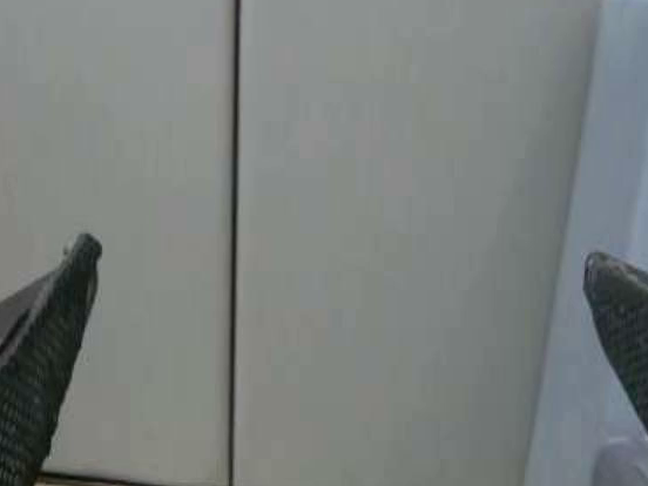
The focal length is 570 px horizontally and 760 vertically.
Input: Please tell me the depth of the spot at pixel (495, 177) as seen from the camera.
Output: 0.701 meters.
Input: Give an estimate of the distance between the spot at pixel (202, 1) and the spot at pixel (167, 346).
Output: 0.338 meters.
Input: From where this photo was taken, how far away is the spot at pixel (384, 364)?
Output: 0.762 meters.
